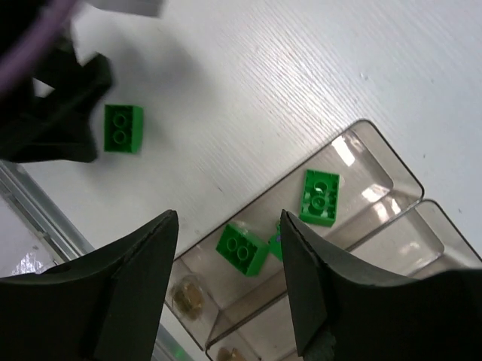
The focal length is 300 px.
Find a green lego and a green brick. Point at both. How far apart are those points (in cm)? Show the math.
Green lego: pixel (123, 119), depth ≈ 29.9 cm
Green brick: pixel (320, 192), depth ≈ 27.3 cm
Gap in the image plane ≈ 20.7 cm
Depth gap = 29.9 - 27.3 = 2.6 cm
Total distance = sqrt(gap in the image plane^2 + depth gap^2) = sqrt(20.7^2 + 2.6^2) = 20.9 cm
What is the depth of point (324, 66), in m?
0.280
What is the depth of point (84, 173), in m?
0.326
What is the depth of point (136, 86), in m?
0.308
